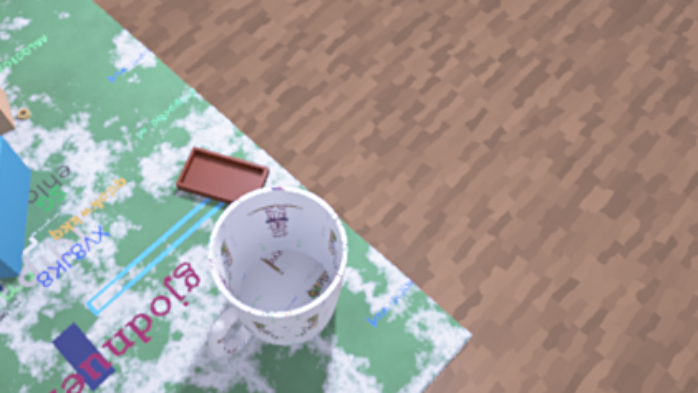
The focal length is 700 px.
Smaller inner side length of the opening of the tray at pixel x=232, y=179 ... 35 millimeters
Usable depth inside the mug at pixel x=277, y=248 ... 101 millimeters
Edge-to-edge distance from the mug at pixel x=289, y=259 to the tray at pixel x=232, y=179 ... 39 millimeters
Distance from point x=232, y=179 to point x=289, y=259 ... 91 millimeters
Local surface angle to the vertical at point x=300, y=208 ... 2°
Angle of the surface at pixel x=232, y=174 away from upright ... 89°
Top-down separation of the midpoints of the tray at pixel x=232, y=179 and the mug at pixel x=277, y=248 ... 120 millimeters
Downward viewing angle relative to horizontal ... 64°
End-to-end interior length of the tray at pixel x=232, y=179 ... 67 millimeters
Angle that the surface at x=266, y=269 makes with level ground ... 0°
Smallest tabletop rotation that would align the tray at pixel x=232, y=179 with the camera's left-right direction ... 17°
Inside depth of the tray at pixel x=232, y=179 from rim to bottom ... 8 millimeters
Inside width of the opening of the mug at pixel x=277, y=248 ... 89 millimeters
